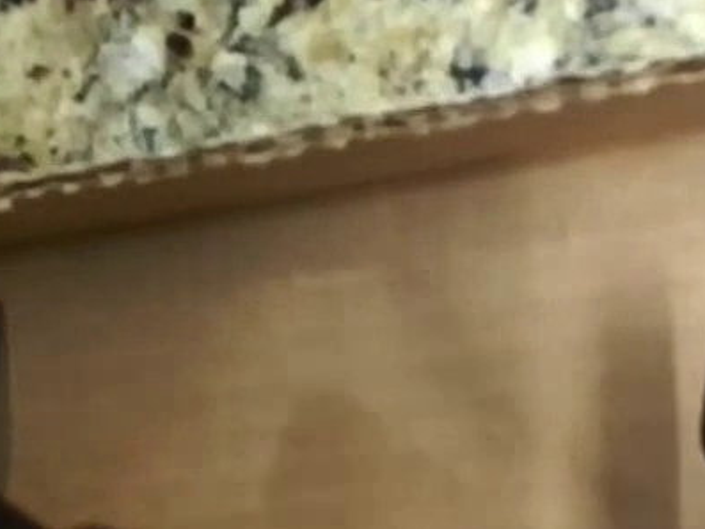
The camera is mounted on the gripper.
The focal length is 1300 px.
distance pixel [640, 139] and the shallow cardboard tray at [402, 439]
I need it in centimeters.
5.4 centimeters
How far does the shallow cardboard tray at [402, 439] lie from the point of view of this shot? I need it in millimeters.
About 197 millimeters from the camera.
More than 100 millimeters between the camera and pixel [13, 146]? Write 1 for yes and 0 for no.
1
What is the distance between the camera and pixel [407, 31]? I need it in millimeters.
196 millimeters or so.
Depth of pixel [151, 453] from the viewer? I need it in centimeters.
Looks like 20.2 centimeters.
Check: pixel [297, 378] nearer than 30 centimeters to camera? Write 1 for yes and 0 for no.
1
